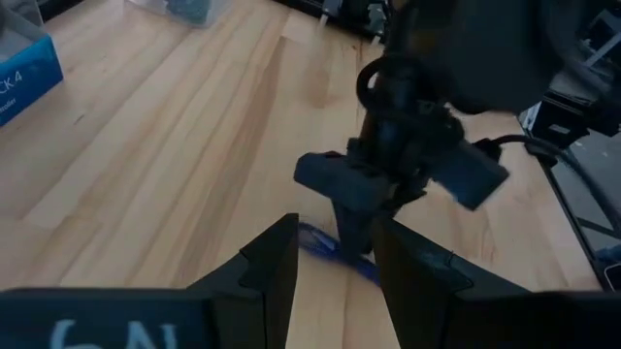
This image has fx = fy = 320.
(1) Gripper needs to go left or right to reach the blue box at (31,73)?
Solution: left
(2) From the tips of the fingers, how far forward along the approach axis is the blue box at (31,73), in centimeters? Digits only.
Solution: 19.2
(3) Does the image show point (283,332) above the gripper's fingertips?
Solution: no
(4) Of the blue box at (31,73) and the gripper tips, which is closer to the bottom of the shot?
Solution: the gripper tips
